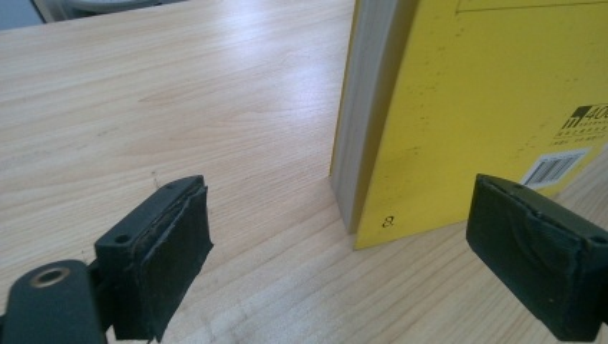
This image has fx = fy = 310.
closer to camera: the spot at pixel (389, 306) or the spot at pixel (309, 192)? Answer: spot at pixel (389, 306)
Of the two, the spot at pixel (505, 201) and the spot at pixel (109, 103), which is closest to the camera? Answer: spot at pixel (505, 201)
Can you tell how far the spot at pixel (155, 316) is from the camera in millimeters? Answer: 66
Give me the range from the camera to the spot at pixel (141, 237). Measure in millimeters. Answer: 63
